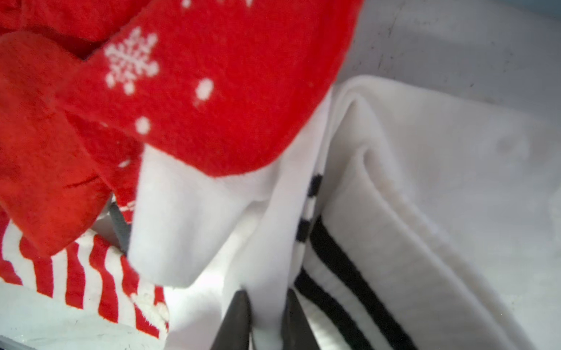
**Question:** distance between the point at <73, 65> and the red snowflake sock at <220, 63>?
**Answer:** The straight-line distance between the point at <73, 65> and the red snowflake sock at <220, 63> is 3.7 inches.

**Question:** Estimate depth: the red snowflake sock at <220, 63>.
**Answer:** In camera coordinates, the red snowflake sock at <220, 63> has a depth of 2.3 inches.

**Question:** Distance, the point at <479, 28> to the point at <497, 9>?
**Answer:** From the point at <479, 28> to the point at <497, 9> it is 0.4 inches.

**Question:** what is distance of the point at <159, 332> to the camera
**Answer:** By my estimate, the point at <159, 332> is 7.2 inches from the camera.

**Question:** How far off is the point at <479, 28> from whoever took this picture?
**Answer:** The depth of the point at <479, 28> is 4.9 inches.

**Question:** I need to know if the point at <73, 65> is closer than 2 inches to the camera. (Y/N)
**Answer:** N

